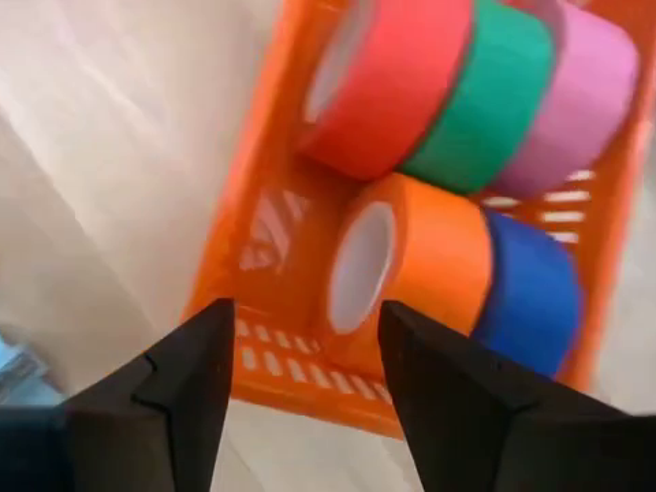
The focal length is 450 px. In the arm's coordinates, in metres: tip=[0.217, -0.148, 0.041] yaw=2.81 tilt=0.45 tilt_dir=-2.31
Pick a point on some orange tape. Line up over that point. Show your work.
Orange tape: at (413, 253)
Where the gripper would land: (271, 303)
Error right in the picture ≈ 0.027 m
Error up in the picture ≈ 0.017 m
Picture right, in the arm's axes = (cos(yaw), sin(yaw)) = (cos(2.81), sin(2.81)) = (-0.946, 0.326)
Picture up, in the arm's axes = (-sin(yaw), cos(yaw)) = (-0.326, -0.946)
Move = error right × picture right + error up × picture up = 0.027 × (-0.946, 0.326) + 0.017 × (-0.326, -0.946) = (-0.031, -0.007) m
New position = tip + move = (0.217, -0.148) + (-0.031, -0.007) = (0.186, -0.155) m
Length of the move = √((-0.031)² + (-0.007)²) = 0.032 m
Lined up before the move (within 0.02 m)? 0.032 ≥ 0.02, so no
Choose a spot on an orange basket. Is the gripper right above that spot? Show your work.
Orange basket: at (269, 246)
Where the gripper would land: (271, 303)
Error right in the picture ≈ -0.001 m
Error up in the picture ≈ 0.021 m
Picture right, in the arm's axes = (cos(yaw), sin(yaw)) = (cos(2.81), sin(2.81)) = (-0.946, 0.326)
Picture up, in the arm's axes = (-sin(yaw), cos(yaw)) = (-0.326, -0.946)
Move = error right × picture right + error up × picture up = -0.001 × (-0.946, 0.326) + 0.021 × (-0.326, -0.946) = (-0.006, -0.020) m
New position = tip + move = (0.217, -0.148) + (-0.006, -0.020) = (0.211, -0.168) m
Length of the move = √((-0.006)² + (-0.020)²) = 0.021 m
Lined up (within 0.02 m)? 0.021 ≥ 0.02, so no
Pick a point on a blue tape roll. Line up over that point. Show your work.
Blue tape roll: at (532, 313)
Where the gripper would land: (271, 303)
Error right in the picture ≈ 0.059 m
Error up in the picture ≈ 0.001 m
Picture right, in the arm's axes = (cos(yaw), sin(yaw)) = (cos(2.81), sin(2.81)) = (-0.946, 0.326)
Picture up, in the arm's axes = (-sin(yaw), cos(yaw)) = (-0.326, -0.946)
Move = error right × picture right + error up × picture up = 0.059 × (-0.946, 0.326) + 0.001 × (-0.326, -0.946) = (-0.056, 0.018) m
New position = tip + move = (0.217, -0.148) + (-0.056, 0.018) = (0.161, -0.130) m
Length of the move = √((-0.056)² + 0.018²) = 0.059 m
Lined up before the move (within 0.02 m)? 0.059 ≥ 0.02, so no
